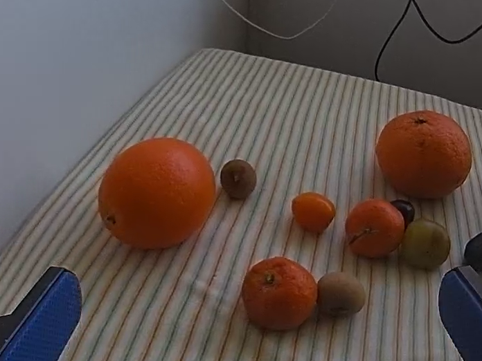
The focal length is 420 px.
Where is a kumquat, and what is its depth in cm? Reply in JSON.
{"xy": [313, 211], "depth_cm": 26.8}
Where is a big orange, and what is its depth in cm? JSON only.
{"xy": [156, 202], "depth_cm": 22.9}
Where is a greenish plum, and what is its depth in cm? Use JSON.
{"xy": [426, 245], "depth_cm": 24.2}
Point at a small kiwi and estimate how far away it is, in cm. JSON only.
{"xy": [237, 177], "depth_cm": 29.0}
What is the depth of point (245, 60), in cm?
46.3
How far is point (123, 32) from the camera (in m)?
0.341
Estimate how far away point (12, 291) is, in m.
0.213
